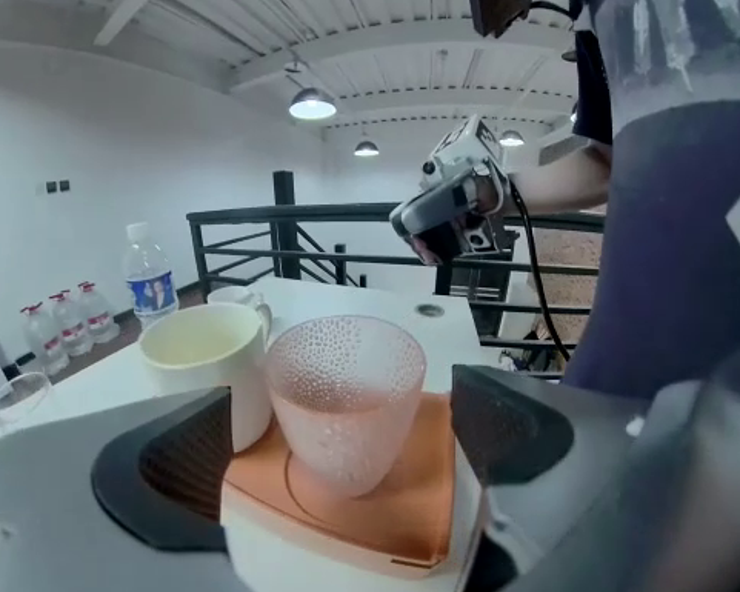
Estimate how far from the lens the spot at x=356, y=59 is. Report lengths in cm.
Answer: 214.9 cm
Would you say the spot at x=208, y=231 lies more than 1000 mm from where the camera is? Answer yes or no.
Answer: yes
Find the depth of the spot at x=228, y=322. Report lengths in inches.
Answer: 6.6 in
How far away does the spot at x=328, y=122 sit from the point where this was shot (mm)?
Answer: 4419 mm
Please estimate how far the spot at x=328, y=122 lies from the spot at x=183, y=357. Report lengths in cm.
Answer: 595.3 cm
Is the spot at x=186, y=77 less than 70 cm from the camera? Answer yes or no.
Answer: no
